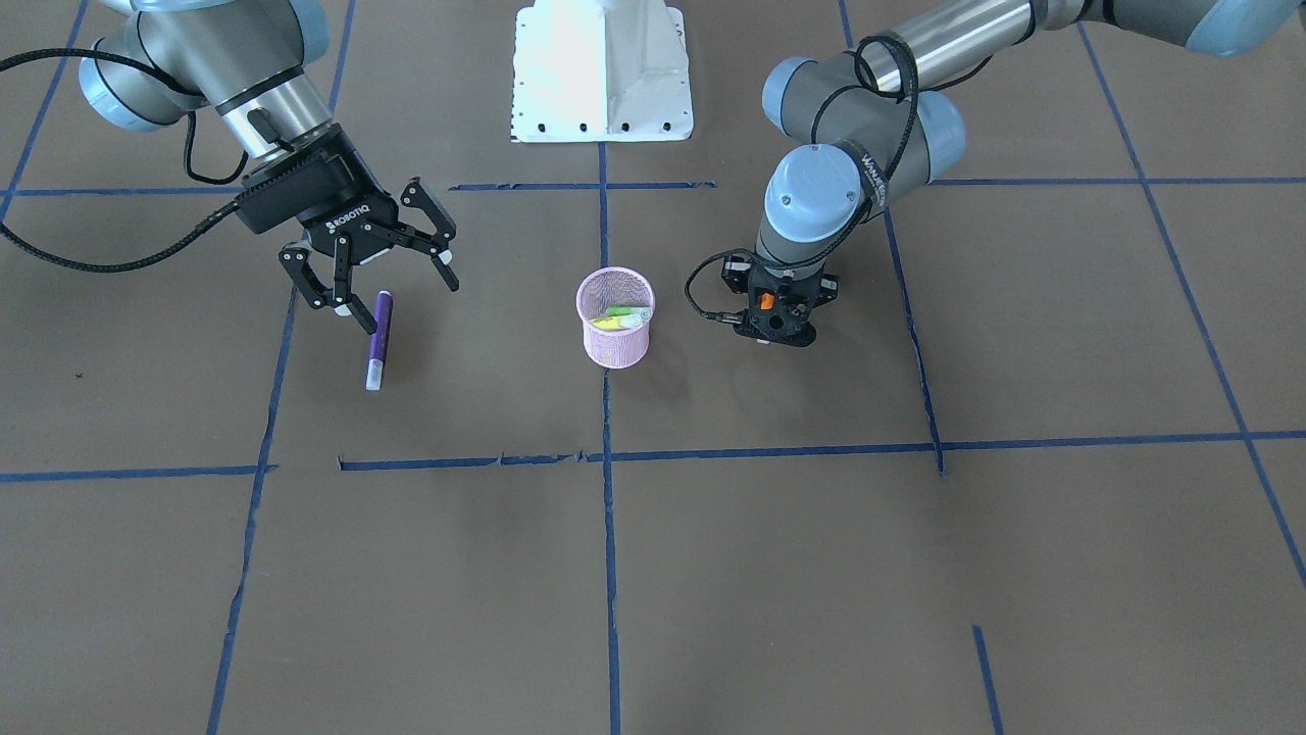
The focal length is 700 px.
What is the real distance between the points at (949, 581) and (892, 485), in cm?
12.1
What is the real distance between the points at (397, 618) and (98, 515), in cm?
36.1
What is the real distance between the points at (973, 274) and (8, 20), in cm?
147.4
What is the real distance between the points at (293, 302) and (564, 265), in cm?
34.6
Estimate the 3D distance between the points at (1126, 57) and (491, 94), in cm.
102.1
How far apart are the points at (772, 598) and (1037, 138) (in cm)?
80.9
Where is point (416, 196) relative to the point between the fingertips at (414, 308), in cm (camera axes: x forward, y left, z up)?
-5.5, -2.1, 9.4
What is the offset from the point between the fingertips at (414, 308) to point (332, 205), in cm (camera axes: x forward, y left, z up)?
-9.1, 3.7, 7.7
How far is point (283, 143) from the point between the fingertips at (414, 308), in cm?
18.2
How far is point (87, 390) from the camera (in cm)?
84.3
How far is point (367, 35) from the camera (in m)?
1.090
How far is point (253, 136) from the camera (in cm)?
55.5
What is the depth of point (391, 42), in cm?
108.7
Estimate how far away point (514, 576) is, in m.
0.777
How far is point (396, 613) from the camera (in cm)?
75.1
